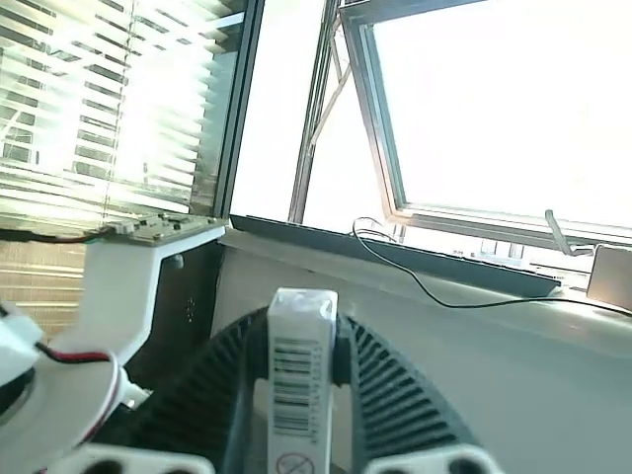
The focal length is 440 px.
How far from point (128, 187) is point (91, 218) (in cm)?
6.9

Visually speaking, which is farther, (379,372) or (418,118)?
(418,118)

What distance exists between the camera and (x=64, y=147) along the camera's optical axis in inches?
23.50

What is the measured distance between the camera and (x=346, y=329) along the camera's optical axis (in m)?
0.119

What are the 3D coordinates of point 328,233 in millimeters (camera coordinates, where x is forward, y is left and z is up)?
(542, 0, 5)

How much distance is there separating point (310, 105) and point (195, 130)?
0.237 meters

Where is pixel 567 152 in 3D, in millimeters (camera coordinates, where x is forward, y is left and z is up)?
(769, -411, 147)

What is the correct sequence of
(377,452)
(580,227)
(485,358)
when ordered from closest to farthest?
(377,452) → (485,358) → (580,227)

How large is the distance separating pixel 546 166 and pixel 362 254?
0.480m

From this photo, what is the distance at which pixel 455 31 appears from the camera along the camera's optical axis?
31.20 inches

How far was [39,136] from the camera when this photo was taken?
0.575 m

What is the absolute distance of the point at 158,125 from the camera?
2.238ft

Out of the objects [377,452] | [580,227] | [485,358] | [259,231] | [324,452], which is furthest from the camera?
[580,227]

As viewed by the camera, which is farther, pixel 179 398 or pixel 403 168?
pixel 403 168

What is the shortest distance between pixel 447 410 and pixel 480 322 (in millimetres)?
385

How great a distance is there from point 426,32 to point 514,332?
62.0cm

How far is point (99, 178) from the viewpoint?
637mm

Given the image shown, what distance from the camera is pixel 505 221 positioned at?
34.67 inches

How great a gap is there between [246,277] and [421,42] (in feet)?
1.796

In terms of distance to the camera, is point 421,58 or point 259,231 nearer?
point 259,231

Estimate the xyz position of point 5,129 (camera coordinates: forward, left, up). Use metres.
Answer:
(0.544, 0.395, 0.132)

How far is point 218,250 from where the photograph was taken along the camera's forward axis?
2.433 feet

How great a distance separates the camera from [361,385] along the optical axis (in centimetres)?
9.7
